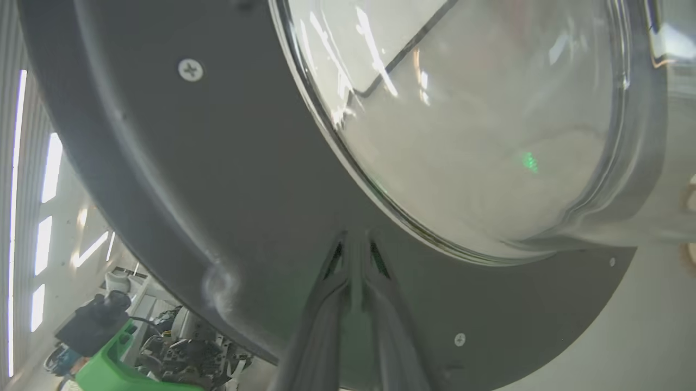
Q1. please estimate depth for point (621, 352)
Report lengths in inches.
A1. 14.9

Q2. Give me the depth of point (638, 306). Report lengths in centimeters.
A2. 39.0

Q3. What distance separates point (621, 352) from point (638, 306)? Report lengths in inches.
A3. 3.1

